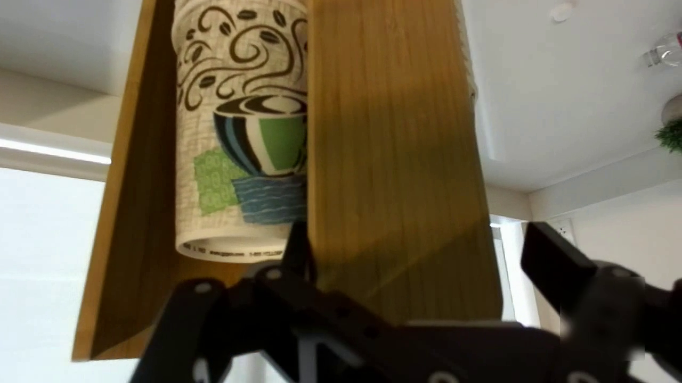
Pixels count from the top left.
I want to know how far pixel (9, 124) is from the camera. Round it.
0.67 m

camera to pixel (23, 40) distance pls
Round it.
0.62 m

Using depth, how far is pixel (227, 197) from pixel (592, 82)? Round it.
0.81 m

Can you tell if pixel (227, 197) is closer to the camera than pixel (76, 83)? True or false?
true

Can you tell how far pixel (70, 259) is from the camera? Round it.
0.73 m

